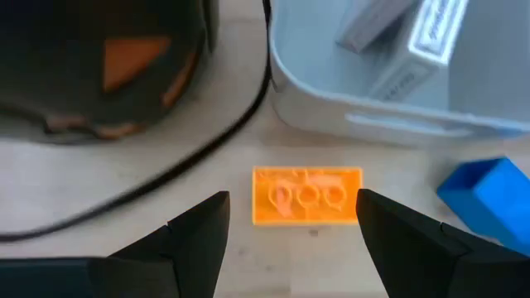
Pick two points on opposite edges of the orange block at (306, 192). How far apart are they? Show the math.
Physical size ≈ 3.3 cm
Opposite edges: (306, 167), (306, 224)
Size in the image = 224 - 167 = 57 px
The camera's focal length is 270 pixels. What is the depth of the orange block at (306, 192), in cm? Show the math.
Depth = focal length · physical size / size in the image = 270 · 3.3 / 57 = 15.6 cm
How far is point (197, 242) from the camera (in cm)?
7.1
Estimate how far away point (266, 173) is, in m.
0.16
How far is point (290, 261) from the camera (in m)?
0.17
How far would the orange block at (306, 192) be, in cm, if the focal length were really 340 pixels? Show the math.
Depth = focal length · physical size / size in the image = 340 · 3.3 / 57 = 19.7 cm
